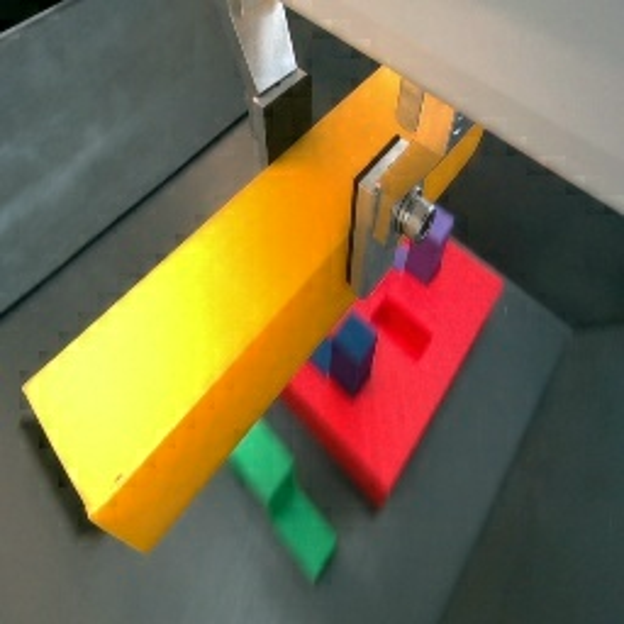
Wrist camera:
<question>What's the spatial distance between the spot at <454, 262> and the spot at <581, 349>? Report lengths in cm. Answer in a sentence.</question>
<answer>The real-world distance between the spot at <454, 262> and the spot at <581, 349> is approximately 16.2 centimeters.</answer>
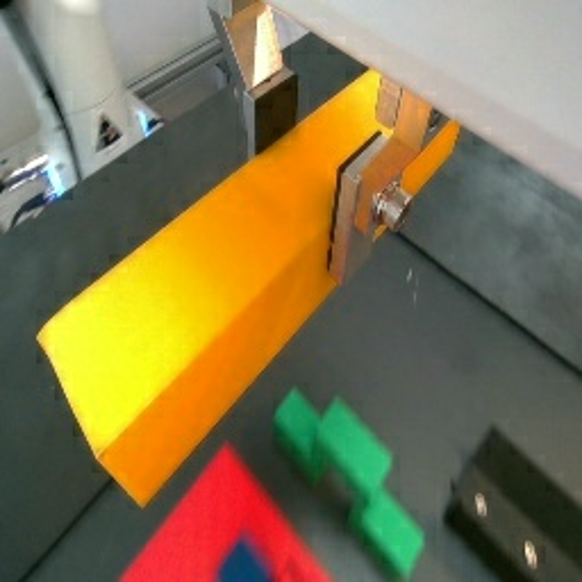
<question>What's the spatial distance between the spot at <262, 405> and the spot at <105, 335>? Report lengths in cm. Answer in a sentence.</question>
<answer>The real-world distance between the spot at <262, 405> and the spot at <105, 335> is approximately 32.6 centimeters.</answer>
